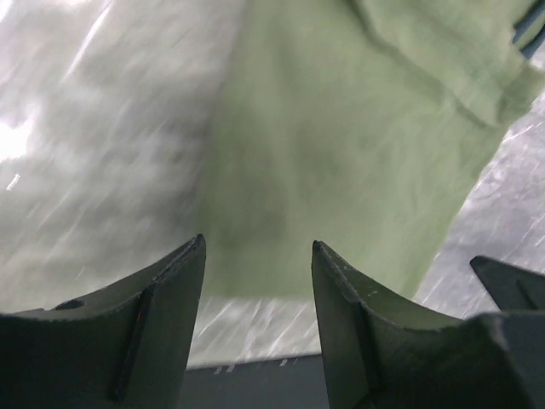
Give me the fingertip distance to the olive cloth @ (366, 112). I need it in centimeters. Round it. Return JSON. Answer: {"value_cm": 14}
